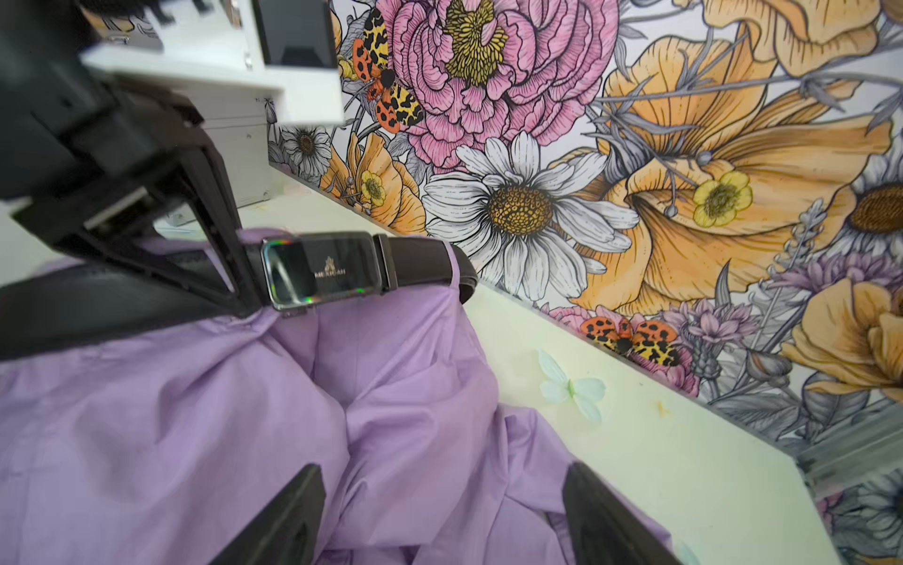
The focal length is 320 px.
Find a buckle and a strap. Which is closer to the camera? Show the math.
Buckle: at (318, 267), depth ≈ 18.9 cm
Strap: at (83, 304), depth ≈ 14.2 cm
Compare the depths: 14.2 < 18.9
Answer: strap
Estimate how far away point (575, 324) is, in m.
0.568
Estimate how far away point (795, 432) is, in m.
0.491
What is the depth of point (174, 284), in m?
0.158
